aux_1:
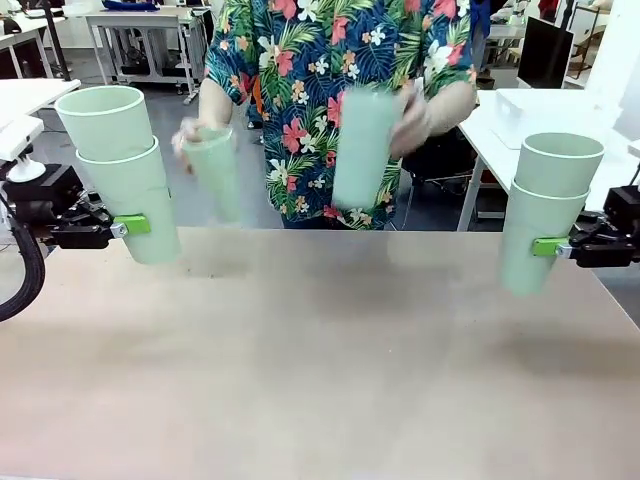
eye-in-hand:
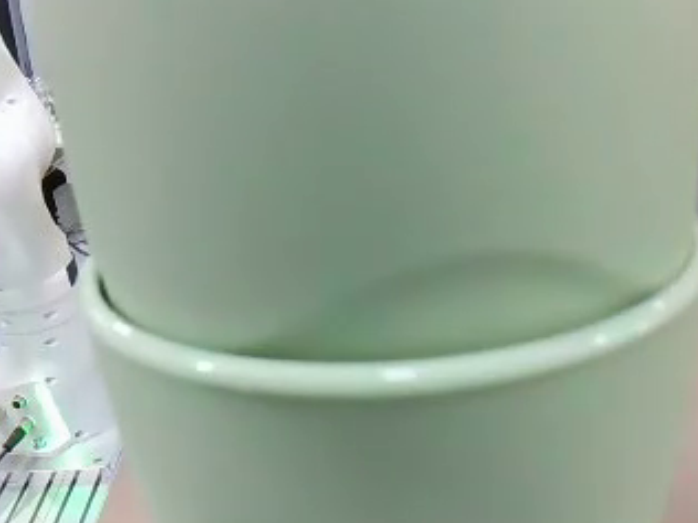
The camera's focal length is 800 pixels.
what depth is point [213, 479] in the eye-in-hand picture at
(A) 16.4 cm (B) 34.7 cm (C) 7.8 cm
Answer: (C) 7.8 cm
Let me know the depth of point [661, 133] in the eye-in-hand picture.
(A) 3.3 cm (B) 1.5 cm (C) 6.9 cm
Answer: (C) 6.9 cm
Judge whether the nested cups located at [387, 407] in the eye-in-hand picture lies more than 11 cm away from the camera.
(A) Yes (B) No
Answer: (B) No
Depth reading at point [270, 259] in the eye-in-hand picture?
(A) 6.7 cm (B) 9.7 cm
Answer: (A) 6.7 cm
